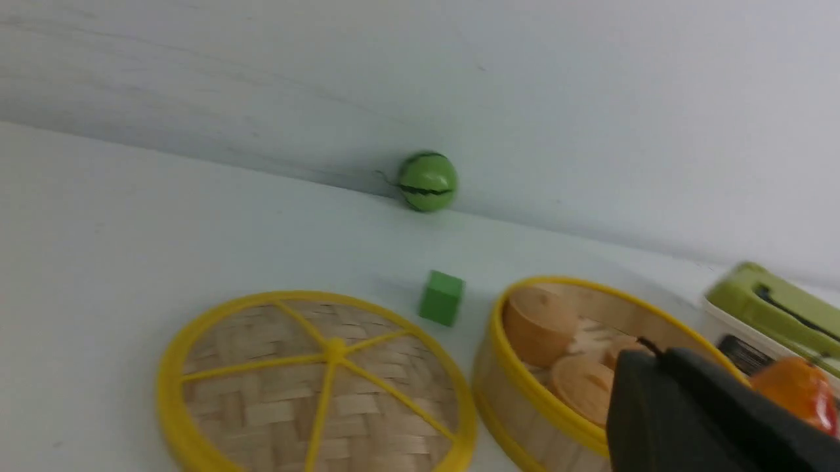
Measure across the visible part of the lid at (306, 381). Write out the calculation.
Physical size ≈ 21.2 cm
Edge pixels: (156, 381), (465, 381)
Size in the image = 465 - 156 = 309 px
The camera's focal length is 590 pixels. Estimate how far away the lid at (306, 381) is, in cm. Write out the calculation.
Distance from the camera = focal length · physical size / size in the image = 590 · 21.2 / 309 = 40.5 cm
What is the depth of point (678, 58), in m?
0.74
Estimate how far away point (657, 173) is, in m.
0.82
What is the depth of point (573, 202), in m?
0.83
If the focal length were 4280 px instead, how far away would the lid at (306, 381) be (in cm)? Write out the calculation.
Distance from the camera = focal length · physical size / size in the image = 4280 · 21.2 / 309 = 293.6 cm
